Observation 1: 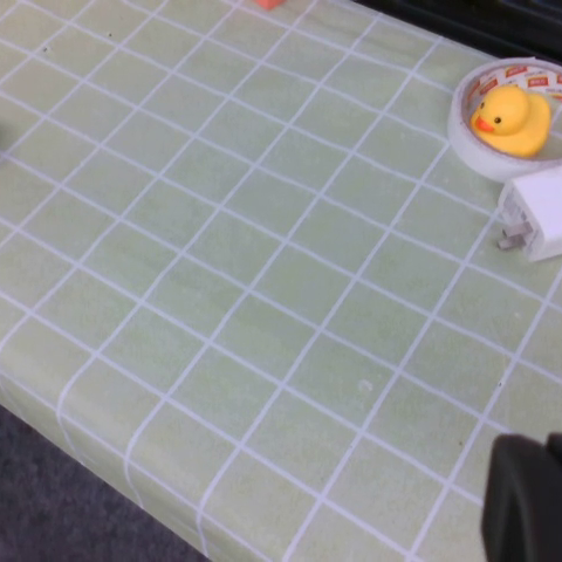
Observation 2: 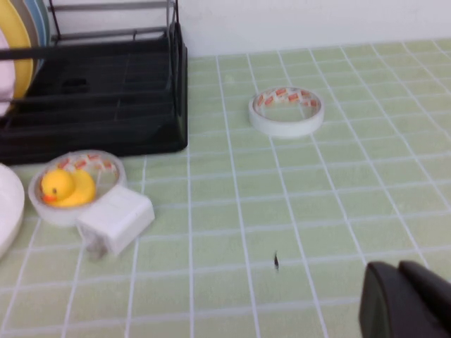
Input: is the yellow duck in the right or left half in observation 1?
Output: right
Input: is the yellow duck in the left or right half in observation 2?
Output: left
